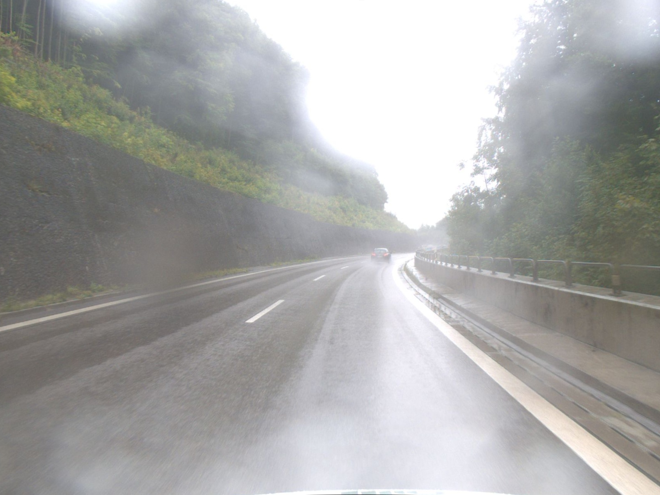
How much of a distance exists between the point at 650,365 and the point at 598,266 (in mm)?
11789

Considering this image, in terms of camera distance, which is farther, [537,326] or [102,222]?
[102,222]

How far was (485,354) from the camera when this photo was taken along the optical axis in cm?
974

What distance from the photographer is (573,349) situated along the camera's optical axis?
397 inches

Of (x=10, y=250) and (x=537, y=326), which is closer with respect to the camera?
(x=537, y=326)

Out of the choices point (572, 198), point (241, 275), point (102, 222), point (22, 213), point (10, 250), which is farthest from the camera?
point (241, 275)

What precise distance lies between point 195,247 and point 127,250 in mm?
8868

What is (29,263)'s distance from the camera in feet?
54.4

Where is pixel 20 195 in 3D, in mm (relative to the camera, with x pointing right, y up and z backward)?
(-7894, 1265, -17358)

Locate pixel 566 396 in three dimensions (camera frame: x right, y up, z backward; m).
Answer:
(2.53, -1.52, -7.04)

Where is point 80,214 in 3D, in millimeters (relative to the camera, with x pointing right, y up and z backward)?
(-7597, 970, -20670)

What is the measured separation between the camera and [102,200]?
22.9 m

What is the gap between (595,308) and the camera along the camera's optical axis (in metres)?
9.24

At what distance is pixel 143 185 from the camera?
27835 mm

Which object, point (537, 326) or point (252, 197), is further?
point (252, 197)

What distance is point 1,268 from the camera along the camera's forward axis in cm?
1530

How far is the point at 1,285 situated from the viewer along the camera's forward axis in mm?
15117

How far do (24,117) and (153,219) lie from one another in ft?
28.9

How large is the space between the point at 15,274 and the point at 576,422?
44.7 feet

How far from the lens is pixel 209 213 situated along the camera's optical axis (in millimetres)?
37764

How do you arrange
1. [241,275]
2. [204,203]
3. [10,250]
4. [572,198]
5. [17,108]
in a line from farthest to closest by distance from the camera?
[204,203], [241,275], [572,198], [17,108], [10,250]

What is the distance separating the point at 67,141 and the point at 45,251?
519 cm

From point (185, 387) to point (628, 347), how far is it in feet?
17.5
